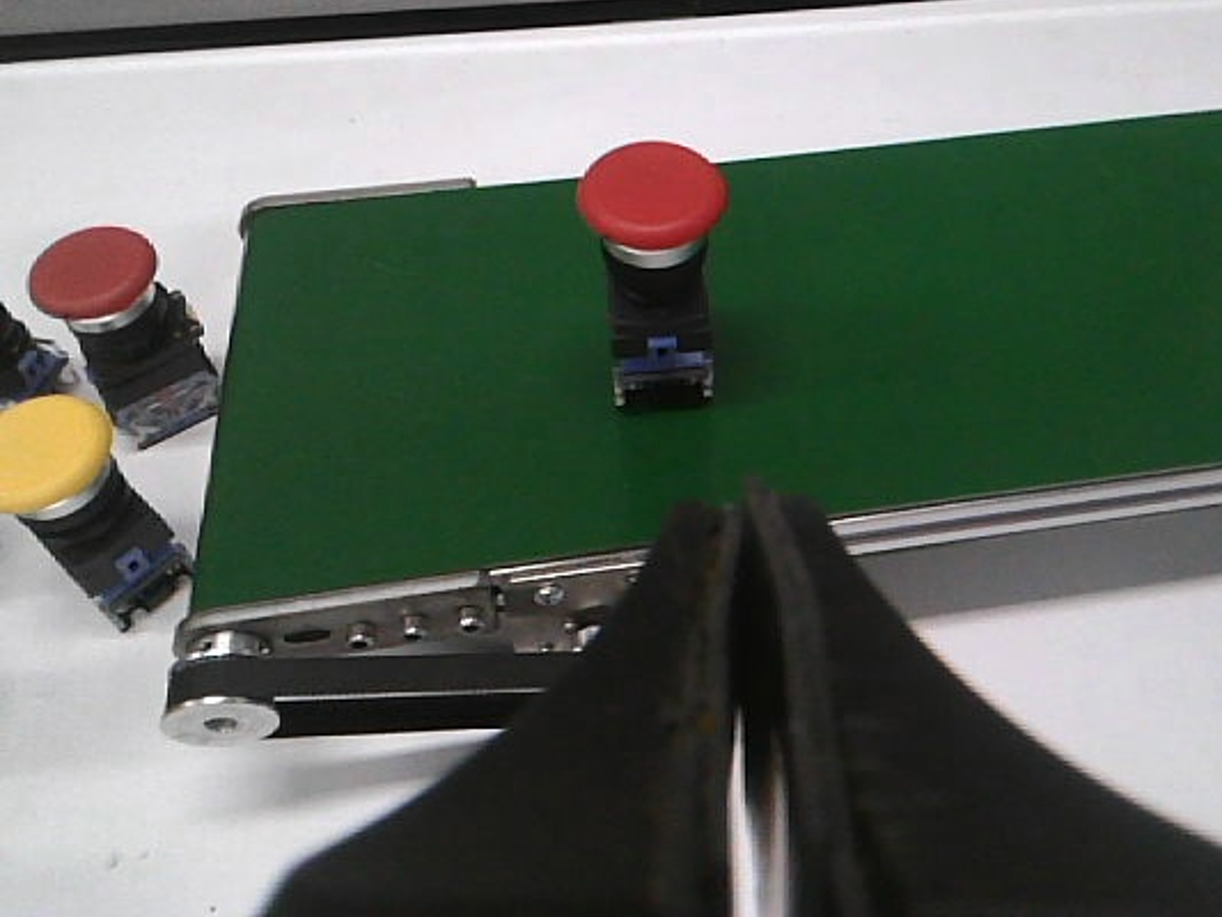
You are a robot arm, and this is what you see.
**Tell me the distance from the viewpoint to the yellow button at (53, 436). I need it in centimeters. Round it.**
32 centimeters

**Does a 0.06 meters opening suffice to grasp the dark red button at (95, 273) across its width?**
Yep

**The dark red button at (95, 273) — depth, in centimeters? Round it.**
36 centimeters

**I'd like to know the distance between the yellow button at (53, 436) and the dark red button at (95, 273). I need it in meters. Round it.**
0.06 meters

